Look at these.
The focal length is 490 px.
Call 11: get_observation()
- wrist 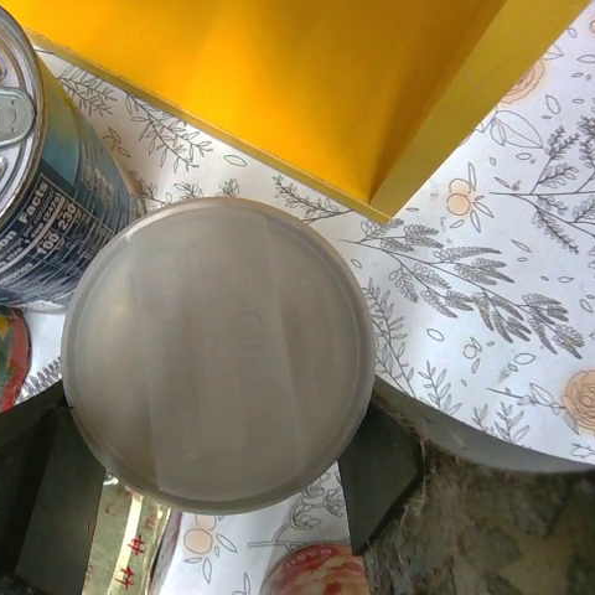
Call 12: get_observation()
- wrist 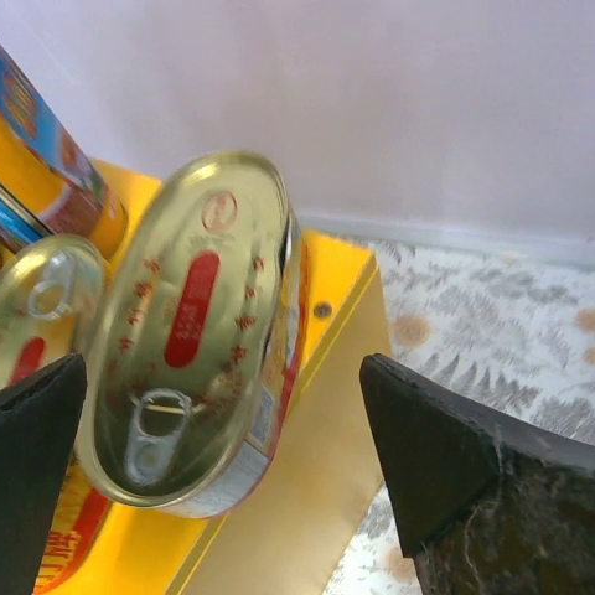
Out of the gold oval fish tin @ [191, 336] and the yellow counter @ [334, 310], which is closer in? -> The gold oval fish tin.
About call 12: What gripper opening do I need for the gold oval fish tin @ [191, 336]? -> 81 millimeters.
